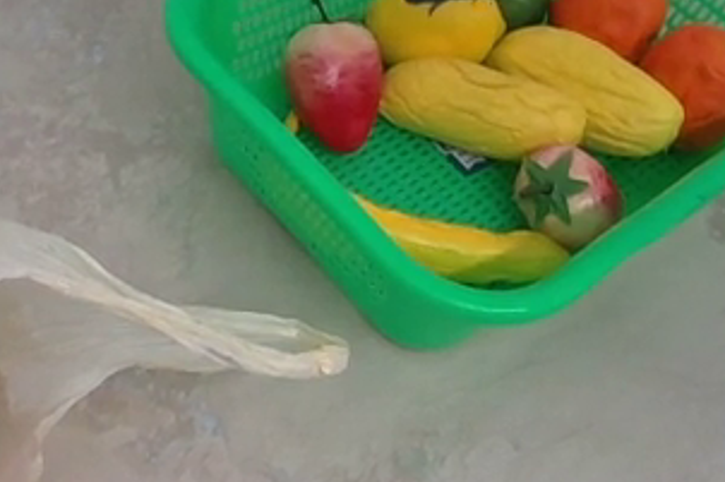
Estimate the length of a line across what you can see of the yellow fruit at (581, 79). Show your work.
Real size ≈ 11.3 cm
Endpoints: (522, 30), (663, 149)
Size in the image = √((663 − 522)² + (149 − 30)²) = 185 px
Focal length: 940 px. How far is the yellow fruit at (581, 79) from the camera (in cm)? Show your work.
Depth = focal length × real size / size in the image = 940 × 11.3 / 185 = 57.4 cm
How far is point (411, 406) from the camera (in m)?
0.487
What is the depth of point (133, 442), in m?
0.452
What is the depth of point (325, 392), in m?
0.484
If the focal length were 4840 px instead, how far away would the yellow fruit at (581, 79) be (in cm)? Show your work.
Depth = focal length × real size / size in the image = 4840 × 11.3 / 185 = 295.6 cm
